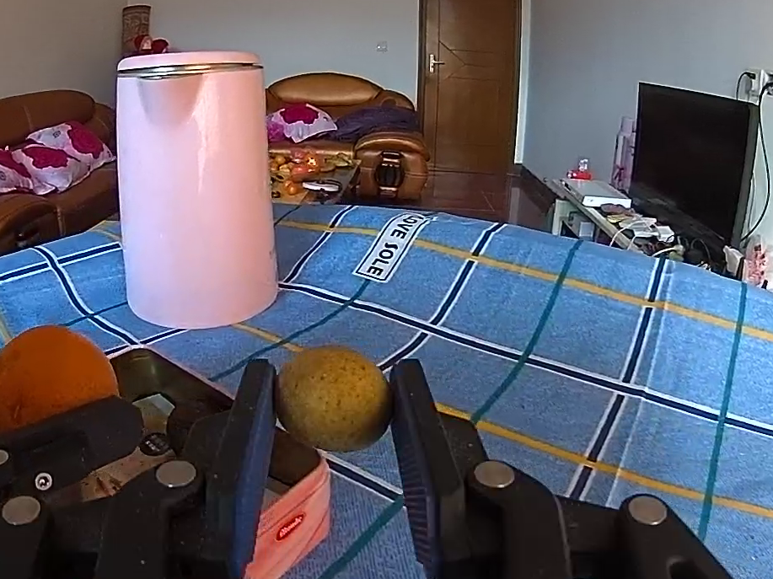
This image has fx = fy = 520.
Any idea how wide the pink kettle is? Roughly 122 millimeters.
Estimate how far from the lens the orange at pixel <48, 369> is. Its depth is about 129 millimeters.
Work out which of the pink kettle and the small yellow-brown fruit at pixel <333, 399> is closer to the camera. Pretty sure it's the small yellow-brown fruit.
